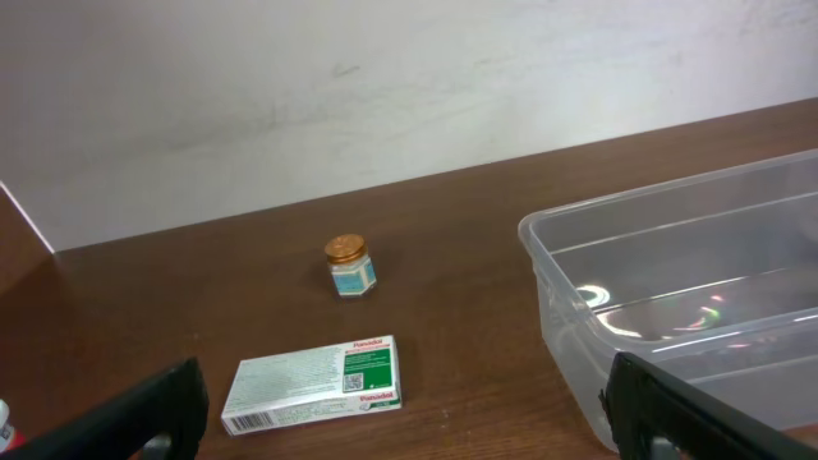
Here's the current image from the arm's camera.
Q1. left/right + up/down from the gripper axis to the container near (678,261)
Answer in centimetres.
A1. 21.3 cm right, 9.3 cm down

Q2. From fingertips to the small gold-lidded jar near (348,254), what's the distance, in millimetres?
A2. 299 mm

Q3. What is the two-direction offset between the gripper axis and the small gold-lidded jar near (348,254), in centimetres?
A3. 5.8 cm left, 11.9 cm down

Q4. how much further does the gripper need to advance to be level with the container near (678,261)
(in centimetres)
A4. 21.3 cm

